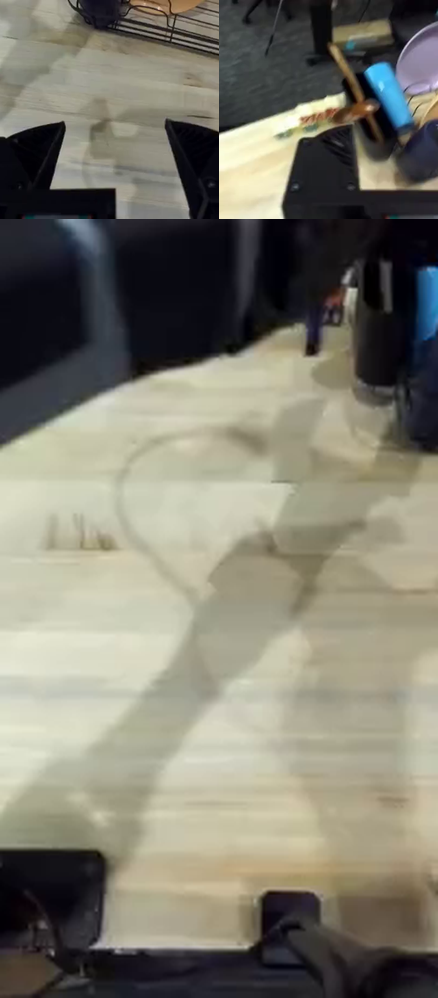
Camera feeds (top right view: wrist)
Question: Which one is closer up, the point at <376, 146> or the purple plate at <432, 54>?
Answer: The point at <376, 146>.

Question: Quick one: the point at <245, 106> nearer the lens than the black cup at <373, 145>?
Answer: No.

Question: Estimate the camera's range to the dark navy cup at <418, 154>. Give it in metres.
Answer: 0.342 m.

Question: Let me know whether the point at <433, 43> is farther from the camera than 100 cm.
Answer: No.

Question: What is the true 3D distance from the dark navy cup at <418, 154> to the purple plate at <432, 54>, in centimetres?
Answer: 26.3 cm.

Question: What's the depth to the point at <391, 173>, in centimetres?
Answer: 44.1 cm.

